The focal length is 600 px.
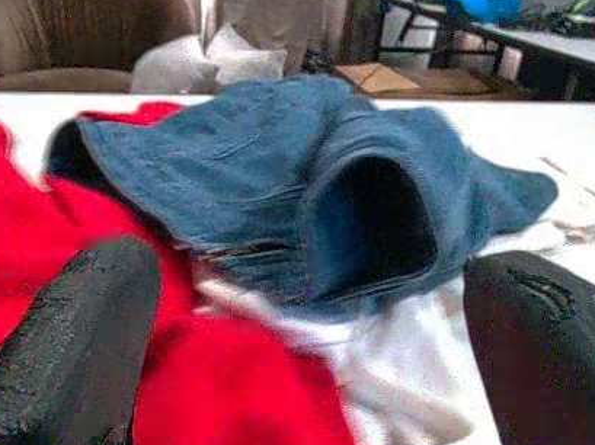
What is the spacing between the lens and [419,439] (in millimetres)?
196

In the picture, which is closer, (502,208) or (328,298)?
(328,298)

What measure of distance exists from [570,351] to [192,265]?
183 millimetres

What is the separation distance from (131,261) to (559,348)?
0.06m

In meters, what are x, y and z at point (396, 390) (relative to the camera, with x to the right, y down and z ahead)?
(0.034, 0.058, 0.206)

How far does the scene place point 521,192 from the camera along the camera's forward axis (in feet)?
1.46

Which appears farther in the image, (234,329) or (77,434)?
(234,329)

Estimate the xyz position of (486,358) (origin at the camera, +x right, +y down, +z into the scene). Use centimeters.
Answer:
(3.0, 2.1, 9.5)

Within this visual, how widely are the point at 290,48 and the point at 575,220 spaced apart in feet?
3.18

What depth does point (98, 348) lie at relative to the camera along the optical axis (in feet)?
0.23

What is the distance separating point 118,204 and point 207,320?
11.1 centimetres

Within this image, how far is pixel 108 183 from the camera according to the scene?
0.29 metres

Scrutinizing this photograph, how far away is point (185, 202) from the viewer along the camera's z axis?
280 mm

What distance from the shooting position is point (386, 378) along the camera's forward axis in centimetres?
21.0

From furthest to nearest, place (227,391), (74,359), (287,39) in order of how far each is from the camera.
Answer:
(287,39)
(227,391)
(74,359)

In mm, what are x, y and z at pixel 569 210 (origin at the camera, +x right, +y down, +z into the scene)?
(211, -9, 475)

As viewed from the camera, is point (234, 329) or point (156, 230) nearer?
point (234, 329)

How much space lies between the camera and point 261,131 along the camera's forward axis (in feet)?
1.23

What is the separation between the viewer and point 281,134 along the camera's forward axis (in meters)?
0.37

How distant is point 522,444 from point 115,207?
22.2 centimetres

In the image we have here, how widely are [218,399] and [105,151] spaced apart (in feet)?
0.59

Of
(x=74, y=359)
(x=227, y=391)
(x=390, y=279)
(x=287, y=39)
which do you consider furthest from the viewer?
(x=287, y=39)

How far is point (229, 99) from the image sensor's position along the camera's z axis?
0.43m
